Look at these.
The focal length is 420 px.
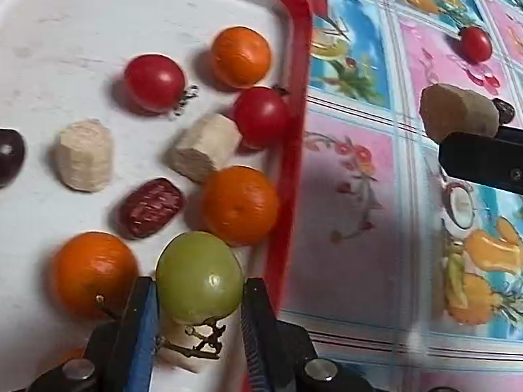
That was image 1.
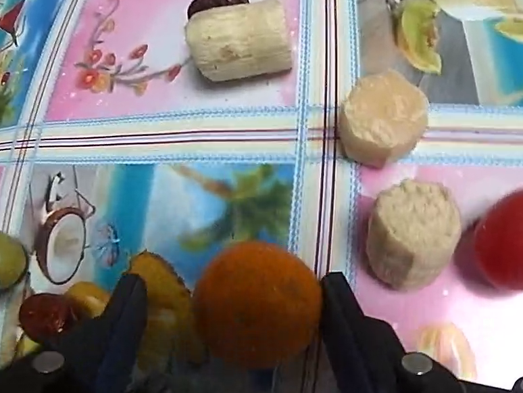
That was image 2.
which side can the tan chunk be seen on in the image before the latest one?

left

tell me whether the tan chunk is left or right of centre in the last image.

right

